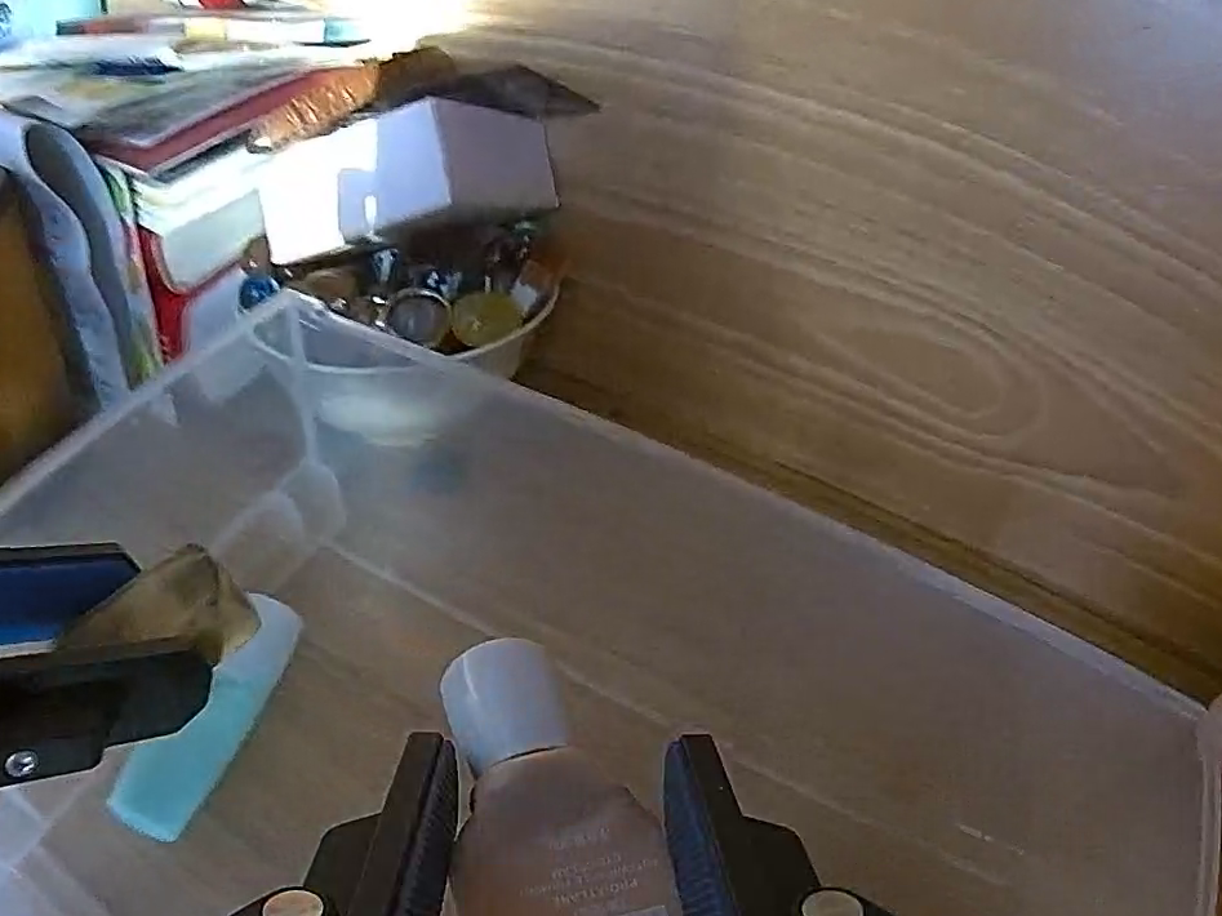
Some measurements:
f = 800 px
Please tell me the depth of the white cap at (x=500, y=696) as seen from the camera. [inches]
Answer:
4.9 in
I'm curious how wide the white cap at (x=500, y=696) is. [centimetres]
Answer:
1.8 cm
